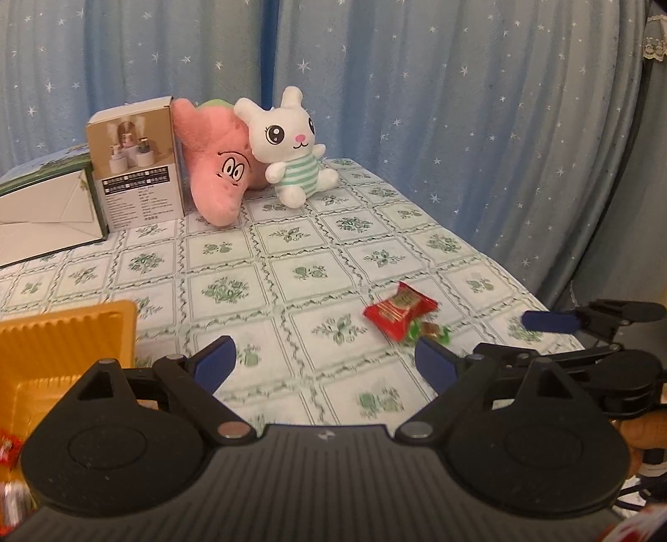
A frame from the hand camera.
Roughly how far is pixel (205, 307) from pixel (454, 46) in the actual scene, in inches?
31.4 in

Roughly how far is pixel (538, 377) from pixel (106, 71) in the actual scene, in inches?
36.0 in

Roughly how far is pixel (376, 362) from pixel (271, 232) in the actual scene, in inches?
9.5 in

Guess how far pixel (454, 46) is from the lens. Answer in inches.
23.4 in

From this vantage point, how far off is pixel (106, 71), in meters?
0.497 m

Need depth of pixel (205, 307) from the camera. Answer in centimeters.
31.5 cm

